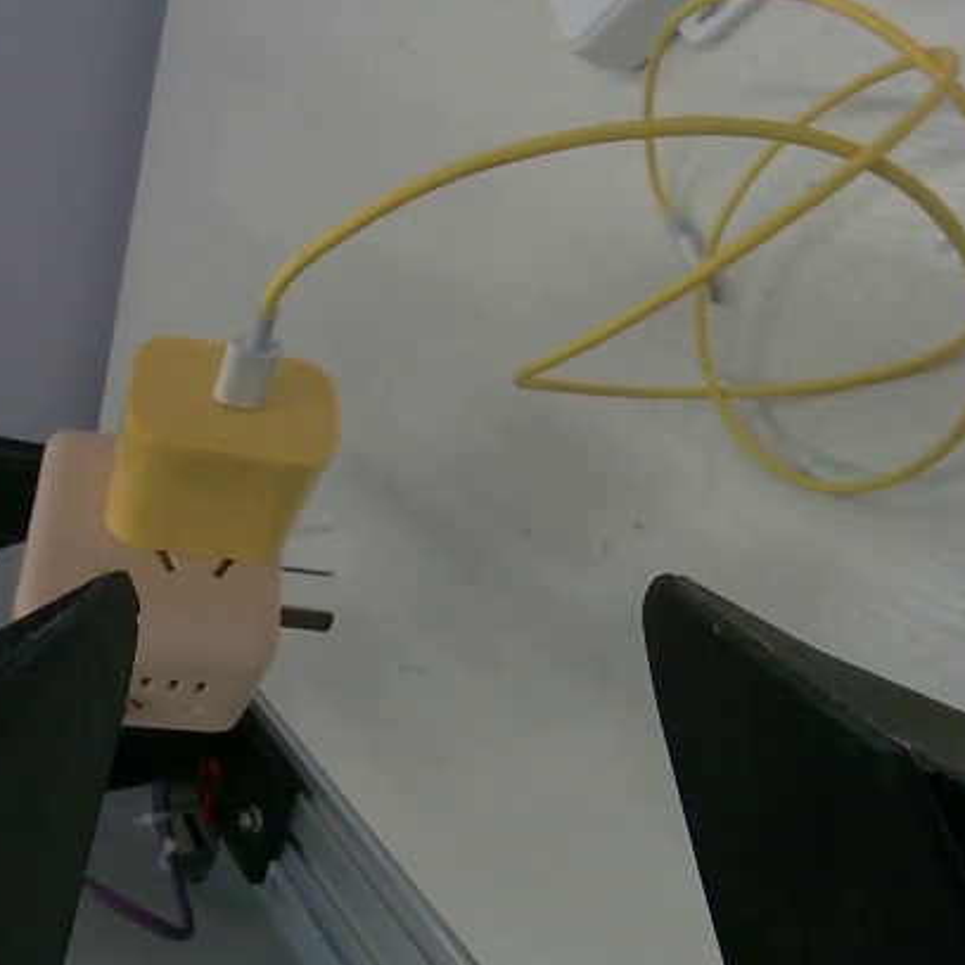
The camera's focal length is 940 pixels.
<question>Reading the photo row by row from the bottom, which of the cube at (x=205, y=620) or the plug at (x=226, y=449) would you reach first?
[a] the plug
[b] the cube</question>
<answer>[b] the cube</answer>
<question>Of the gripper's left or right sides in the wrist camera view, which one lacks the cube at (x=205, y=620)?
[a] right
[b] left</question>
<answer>[a] right</answer>
